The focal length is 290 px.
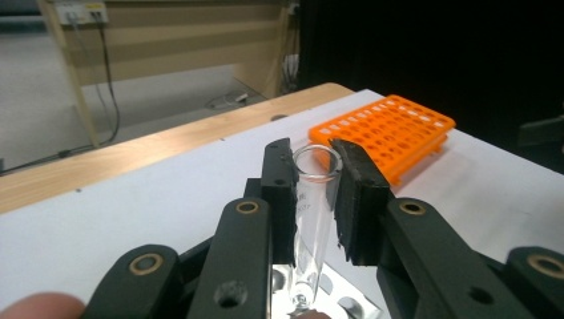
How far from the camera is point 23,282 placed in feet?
0.81

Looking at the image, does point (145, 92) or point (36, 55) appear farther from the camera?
point (36, 55)

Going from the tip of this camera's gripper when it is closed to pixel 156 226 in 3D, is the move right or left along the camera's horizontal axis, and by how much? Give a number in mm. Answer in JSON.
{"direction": "left", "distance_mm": 145}

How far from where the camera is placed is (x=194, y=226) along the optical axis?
12.39 inches

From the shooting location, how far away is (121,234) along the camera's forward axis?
297mm

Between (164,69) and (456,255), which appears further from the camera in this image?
(164,69)

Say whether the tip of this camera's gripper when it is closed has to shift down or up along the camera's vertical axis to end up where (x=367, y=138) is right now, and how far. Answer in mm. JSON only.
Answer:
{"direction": "up", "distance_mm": 31}

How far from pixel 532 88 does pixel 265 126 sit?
2.848ft

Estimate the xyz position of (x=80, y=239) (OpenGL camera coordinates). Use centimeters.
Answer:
(-20.2, -8.0, -28.7)

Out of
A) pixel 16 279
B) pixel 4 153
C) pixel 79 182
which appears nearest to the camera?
pixel 16 279

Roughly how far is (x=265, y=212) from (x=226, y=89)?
2.23 meters

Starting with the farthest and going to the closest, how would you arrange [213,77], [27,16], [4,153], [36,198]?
[27,16] > [213,77] > [4,153] > [36,198]

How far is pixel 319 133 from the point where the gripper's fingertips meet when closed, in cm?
29.8

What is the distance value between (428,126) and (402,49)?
2.801 ft

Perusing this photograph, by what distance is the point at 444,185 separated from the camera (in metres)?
0.42

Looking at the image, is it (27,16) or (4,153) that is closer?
(4,153)

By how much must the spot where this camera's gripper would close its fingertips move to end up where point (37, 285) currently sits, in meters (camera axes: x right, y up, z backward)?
(-0.220, -0.106, -0.136)

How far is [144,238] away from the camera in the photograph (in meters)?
0.30

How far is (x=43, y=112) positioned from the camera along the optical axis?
68.13 inches

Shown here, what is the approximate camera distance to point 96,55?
1.26 meters

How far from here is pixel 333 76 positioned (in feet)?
4.93

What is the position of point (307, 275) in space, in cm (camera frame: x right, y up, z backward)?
(1.1, -4.8, -12.0)

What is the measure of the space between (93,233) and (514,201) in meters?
0.53

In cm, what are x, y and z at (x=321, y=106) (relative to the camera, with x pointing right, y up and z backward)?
(7.9, 10.6, -58.3)

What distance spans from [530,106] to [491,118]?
0.356 feet

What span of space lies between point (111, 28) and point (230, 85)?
107.0 centimetres

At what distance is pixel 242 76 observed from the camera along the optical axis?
7.425ft
